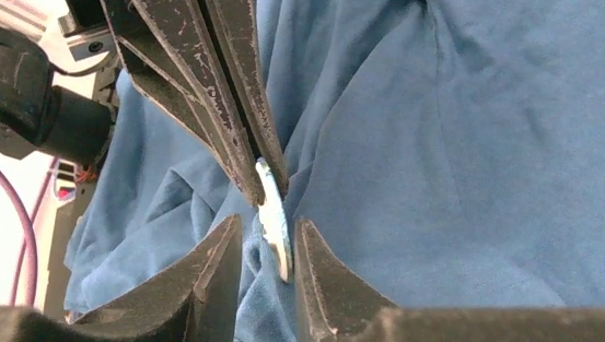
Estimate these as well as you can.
From the viewpoint of this photo, the surface at (578,183) is 201 mm away.
From the surface at (578,183) to the surface at (456,111) it is 65 mm.
Comparing how far the surface at (318,214) and the surface at (92,189) are from the camera, the nearer is the surface at (318,214).
